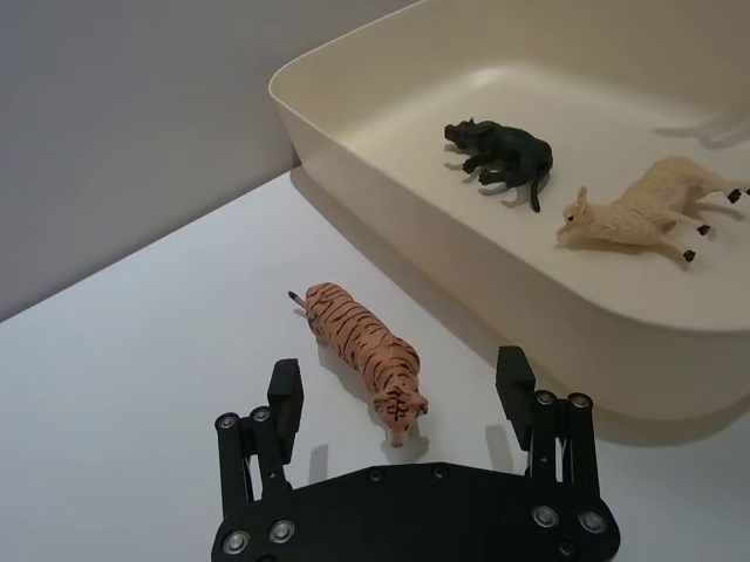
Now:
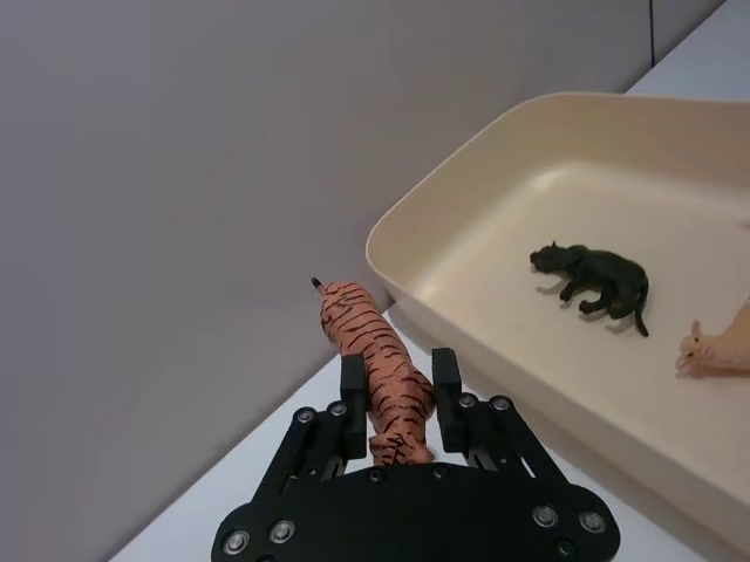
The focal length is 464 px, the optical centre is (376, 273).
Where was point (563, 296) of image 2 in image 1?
[466, 168]
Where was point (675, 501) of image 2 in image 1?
[515, 334]
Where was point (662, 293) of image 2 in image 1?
[564, 178]
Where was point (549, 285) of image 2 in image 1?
[457, 162]
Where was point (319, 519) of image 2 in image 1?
on the gripper
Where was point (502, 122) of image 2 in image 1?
out of view
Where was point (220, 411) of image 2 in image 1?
[79, 225]
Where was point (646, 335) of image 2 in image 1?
[537, 211]
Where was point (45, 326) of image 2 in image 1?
out of view
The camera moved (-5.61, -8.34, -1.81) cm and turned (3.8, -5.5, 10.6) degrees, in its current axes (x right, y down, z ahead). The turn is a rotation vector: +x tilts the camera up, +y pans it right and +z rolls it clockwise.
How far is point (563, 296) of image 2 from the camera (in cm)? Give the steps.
In image 1: (466, 168)
Lens distortion: small
Without the rotation = (466, 168) rotated by (-3.8, 5.5, -10.6) degrees = (493, 179)
Disparity in y = 179 - 296 = -117 px
Pixels from centre = 179 - 273 = -94 px
Depth = (focal length * move down - pixels from centre * move ahead) / disparity = (464 * (-8.34) - (-94) * (-1.81)) / (-117) = (-3869.76 - 170.14) / (-117) = -4039.9 / (-117) = 34.5 cm
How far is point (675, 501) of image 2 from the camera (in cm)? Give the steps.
In image 1: (515, 334)
Lens distortion: small
Without the rotation = (515, 334) rotated by (-3.8, 5.5, -10.6) degrees = (579, 336)
Disparity in y = 336 - 501 = -165 px
Pixels from centre = 336 - 273 = 63 px
Depth = (focal length * move down - pixels from centre * move ahead) / disparity = (464 * (-8.34) - 63 * (-1.81)) / (-165) = (-3869.76 - (-114.03)) / (-165) = -3755.73 / (-165) = 22.8 cm
